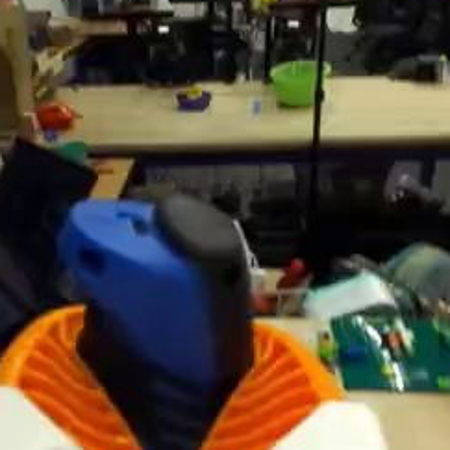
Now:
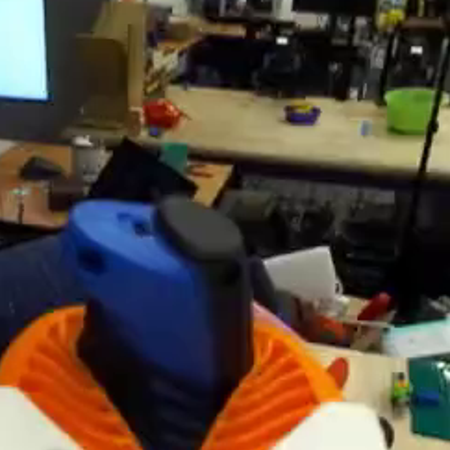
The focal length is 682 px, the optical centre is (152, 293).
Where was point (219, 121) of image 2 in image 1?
[113, 117]
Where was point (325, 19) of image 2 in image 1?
[202, 7]
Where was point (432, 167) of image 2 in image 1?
[325, 136]
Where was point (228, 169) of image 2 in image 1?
[129, 163]
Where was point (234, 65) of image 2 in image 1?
[120, 63]
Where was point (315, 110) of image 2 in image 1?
[206, 94]
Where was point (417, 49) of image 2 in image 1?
[293, 22]
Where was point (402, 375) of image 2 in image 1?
[327, 334]
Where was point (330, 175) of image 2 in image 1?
[230, 156]
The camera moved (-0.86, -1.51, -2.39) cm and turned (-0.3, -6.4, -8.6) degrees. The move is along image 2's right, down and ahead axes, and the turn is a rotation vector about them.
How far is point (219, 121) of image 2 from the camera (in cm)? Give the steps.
Match in image 1: (113, 117)
Lens distortion: small
Without the rotation = (113, 117) rotated by (0.3, 6.4, 8.6) degrees = (216, 115)
Parallax in y = 115 - 121 = -6 px, too small to triangulate
Depth by eye ~ 243.3 cm
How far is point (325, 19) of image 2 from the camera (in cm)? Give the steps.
Match in image 1: (202, 7)
Lens distortion: small
Without the rotation = (202, 7) rotated by (0.3, 6.4, 8.6) degrees = (323, 14)
Parallax in y = 14 - 19 = -5 px, too small to triangulate
Depth by eye ~ 389.5 cm
